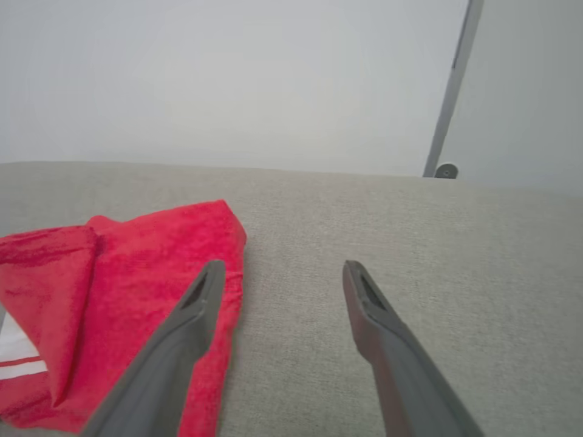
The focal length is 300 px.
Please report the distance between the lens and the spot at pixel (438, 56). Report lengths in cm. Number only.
49.2
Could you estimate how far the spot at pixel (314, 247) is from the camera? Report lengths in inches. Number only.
11.7
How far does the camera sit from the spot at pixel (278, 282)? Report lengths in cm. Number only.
26.3
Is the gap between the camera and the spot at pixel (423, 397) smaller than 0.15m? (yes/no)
Yes
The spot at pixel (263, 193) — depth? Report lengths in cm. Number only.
38.3
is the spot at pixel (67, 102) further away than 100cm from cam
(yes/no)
No
